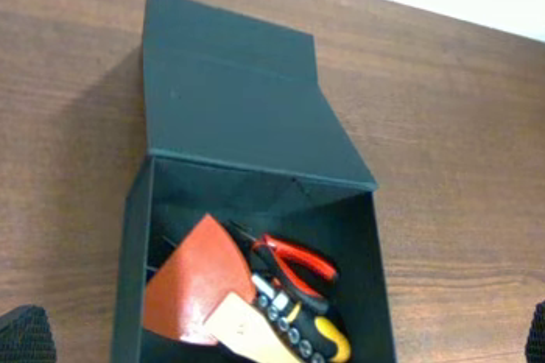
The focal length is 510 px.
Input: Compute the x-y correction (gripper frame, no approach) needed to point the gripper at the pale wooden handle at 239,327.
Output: 1.7 inches to the left, 8.5 inches down.
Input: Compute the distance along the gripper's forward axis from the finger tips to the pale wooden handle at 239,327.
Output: Roughly 8.4 inches.
